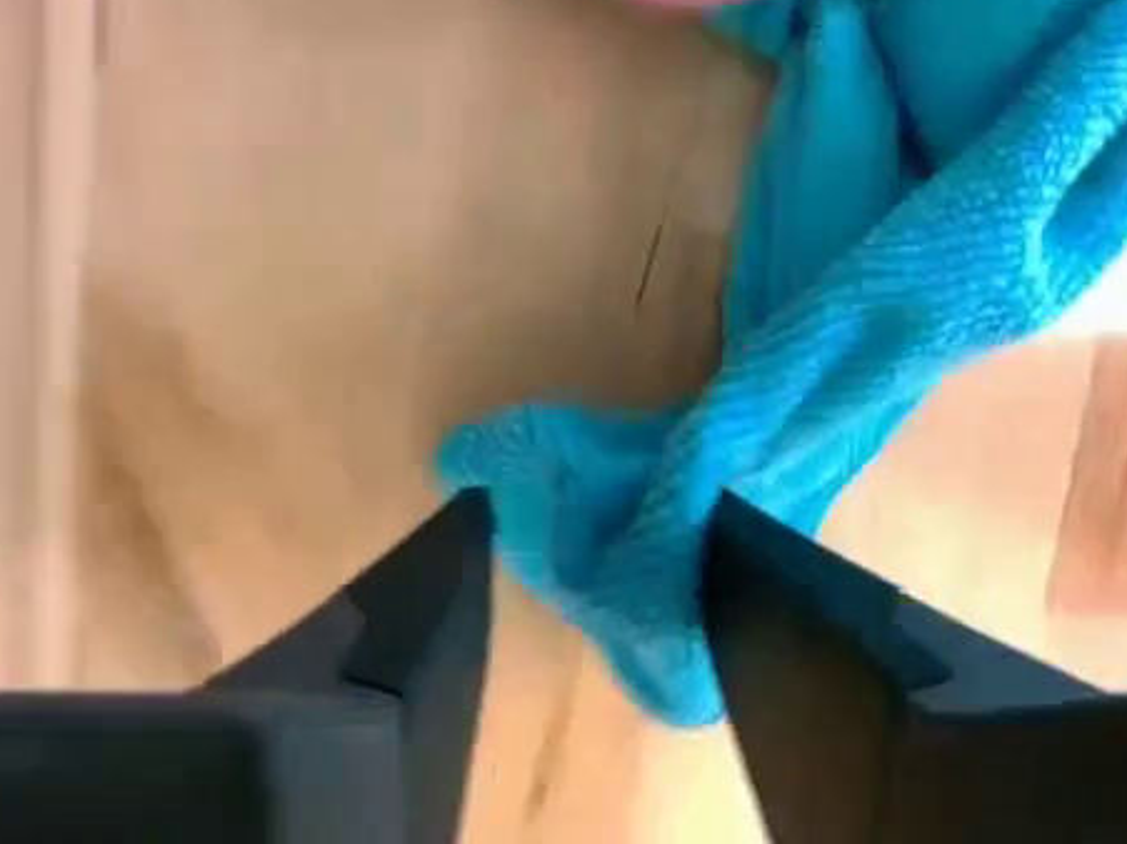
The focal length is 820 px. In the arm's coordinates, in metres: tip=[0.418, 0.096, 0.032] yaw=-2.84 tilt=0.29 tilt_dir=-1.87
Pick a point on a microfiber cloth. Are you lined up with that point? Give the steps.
Microfiber cloth: pixel (1018, 81)
Going straight down, the gripper lands at: (618, 536)
Gap right in the image ≈ 0.056 m
Gap up in the image ≈ 0.062 m
Image right, in the arm's axes = (cos(yaw), sin(yaw)) = (cos(-2.84), sin(-2.84)) = (-0.955, -0.297)
Image up, in the arm's axes = (-sin(yaw), cos(yaw)) = (0.297, -0.955)
Move = gap right × image right + gap up × image up = 0.056 × (-0.955, -0.297) + 0.062 × (0.297, -0.955) = (-0.035, -0.076) m
Goal = tip + move = (0.418, 0.096) + (-0.035, -0.076) = (0.383, 0.020) m
Distance to move = √((-0.035)² + (-0.076)²) = 0.084 m
Lined up (within 0.02 m)? 0.084 ≥ 0.02, so no
